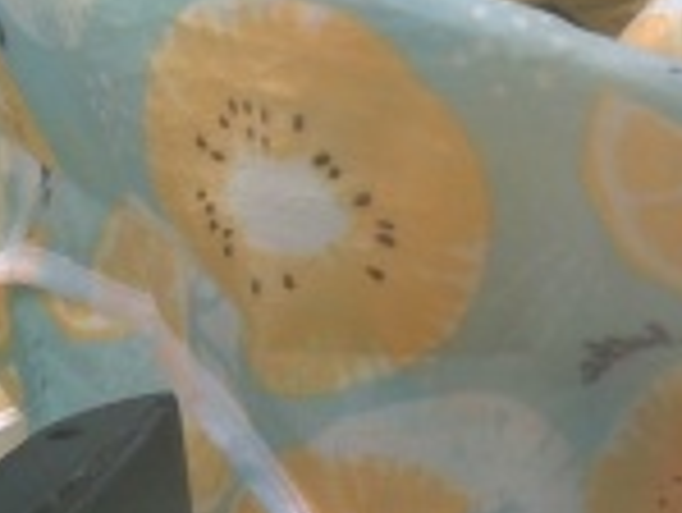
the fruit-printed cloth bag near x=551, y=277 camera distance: 12 centimeters.
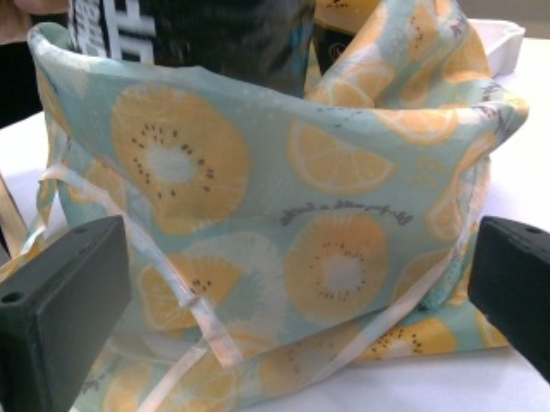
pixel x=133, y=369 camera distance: 16 centimeters.
